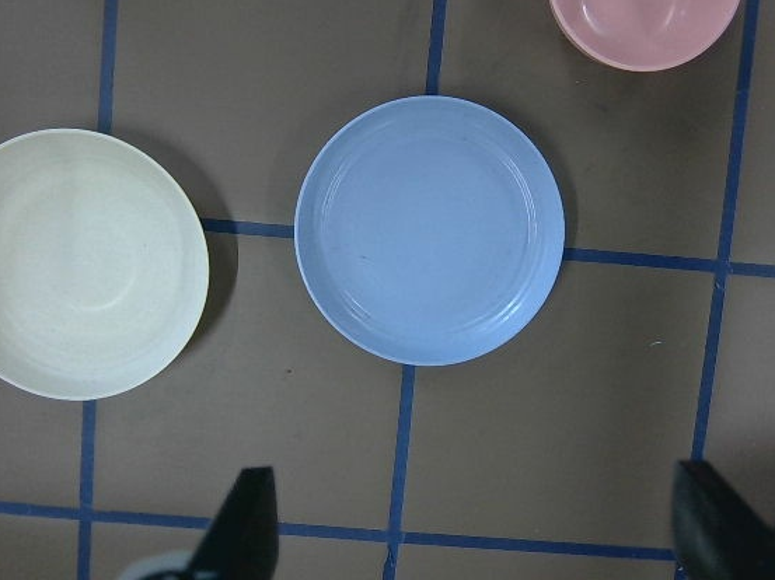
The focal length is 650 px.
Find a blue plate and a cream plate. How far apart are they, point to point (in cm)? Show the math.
Blue plate: pixel (430, 230), depth ≈ 50.4 cm
Cream plate: pixel (77, 265), depth ≈ 49.7 cm
Offset in the image plane ≈ 27.1 cm
Depth offset = 50.4 - 49.7 = 0.7 cm
Straight-line distance = √(offset in the image plane² + depth offset²) = √(27.1² + 0.7²) = 27.1 cm
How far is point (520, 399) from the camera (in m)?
0.522
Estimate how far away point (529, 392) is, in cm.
52.1
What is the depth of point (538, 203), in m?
0.496
